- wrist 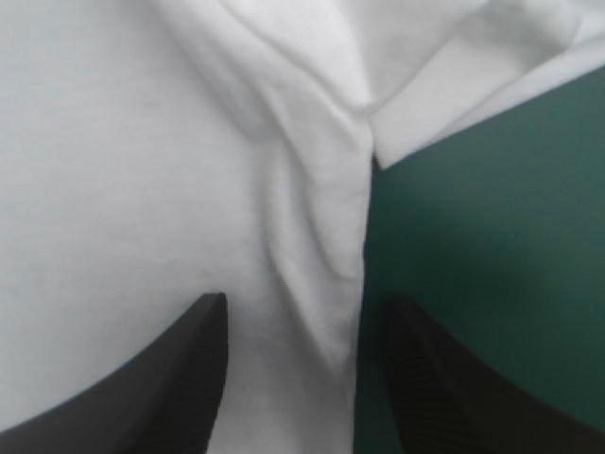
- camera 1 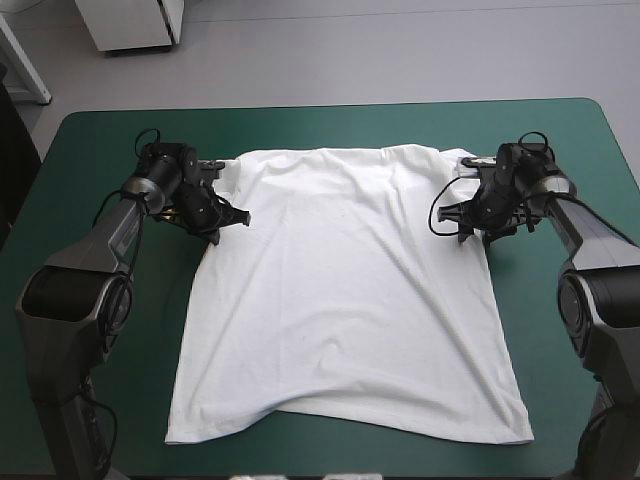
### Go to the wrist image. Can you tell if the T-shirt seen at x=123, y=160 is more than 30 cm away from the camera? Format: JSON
{"result": false}

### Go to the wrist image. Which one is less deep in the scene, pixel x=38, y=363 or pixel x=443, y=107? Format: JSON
{"result": "pixel x=443, y=107"}

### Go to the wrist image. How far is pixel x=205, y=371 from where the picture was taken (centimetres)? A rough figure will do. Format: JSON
{"result_cm": 10}

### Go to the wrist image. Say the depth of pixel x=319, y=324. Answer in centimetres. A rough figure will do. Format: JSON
{"result_cm": 12}

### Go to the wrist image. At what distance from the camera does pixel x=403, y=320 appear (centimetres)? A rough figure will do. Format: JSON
{"result_cm": 10}

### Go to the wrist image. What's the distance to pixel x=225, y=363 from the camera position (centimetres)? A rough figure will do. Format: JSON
{"result_cm": 12}

